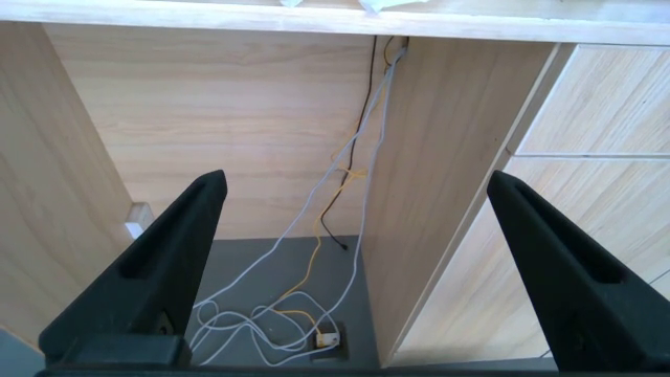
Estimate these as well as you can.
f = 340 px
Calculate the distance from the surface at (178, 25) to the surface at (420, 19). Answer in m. Roughly 0.178 metres
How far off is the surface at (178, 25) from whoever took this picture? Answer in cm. Roughly 25.3 centimetres
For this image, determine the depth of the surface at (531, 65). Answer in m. Roughly 0.349 metres
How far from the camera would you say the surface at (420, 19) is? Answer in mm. Roughly 259 millimetres
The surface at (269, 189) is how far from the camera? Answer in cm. Roughly 105.9 centimetres
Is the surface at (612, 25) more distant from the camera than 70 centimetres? No
